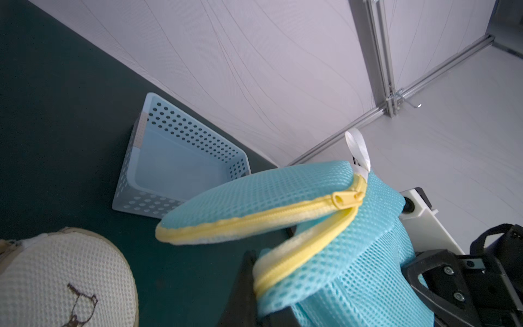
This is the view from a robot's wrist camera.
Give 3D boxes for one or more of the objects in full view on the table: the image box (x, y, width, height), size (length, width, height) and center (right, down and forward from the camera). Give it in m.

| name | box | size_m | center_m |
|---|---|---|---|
| light blue plastic basket | [112, 93, 139, 126] | [0.297, 0.210, 0.083] | [-0.143, 0.016, 0.409] |

